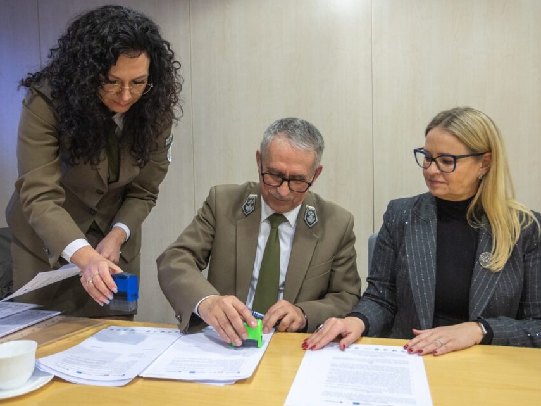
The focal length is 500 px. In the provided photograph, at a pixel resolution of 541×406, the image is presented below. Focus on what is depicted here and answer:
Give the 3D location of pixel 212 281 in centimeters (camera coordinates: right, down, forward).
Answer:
(-23, 31, 194)

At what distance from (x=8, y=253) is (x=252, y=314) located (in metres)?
2.53

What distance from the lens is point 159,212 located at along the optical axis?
393 centimetres

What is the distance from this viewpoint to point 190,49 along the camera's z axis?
12.3 ft

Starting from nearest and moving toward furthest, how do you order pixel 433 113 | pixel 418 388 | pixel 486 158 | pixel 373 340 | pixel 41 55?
pixel 418 388, pixel 373 340, pixel 486 158, pixel 433 113, pixel 41 55

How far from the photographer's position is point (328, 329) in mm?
1430

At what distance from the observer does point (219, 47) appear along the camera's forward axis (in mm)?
3689

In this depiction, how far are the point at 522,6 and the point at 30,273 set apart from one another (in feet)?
10.6

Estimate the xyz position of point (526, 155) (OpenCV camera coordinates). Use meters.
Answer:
(1.71, -0.32, 3.27)

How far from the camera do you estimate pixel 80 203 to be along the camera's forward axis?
1916 millimetres

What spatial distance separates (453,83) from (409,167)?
629 mm

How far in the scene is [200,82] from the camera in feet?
12.3

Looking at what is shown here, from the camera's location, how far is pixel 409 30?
334 cm

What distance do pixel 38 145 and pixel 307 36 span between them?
230cm

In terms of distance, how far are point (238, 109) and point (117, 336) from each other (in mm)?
2454

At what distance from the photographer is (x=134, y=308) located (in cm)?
168

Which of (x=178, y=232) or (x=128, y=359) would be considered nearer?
(x=128, y=359)

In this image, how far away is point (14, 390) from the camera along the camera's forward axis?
1137 millimetres

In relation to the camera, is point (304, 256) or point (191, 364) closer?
point (191, 364)

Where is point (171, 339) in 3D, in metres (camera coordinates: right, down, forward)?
(-0.29, 0.41, 1.48)

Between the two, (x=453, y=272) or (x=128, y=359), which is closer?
(x=128, y=359)

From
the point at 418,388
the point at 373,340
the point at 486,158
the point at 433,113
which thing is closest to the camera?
the point at 418,388

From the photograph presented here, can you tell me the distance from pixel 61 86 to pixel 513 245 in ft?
5.40
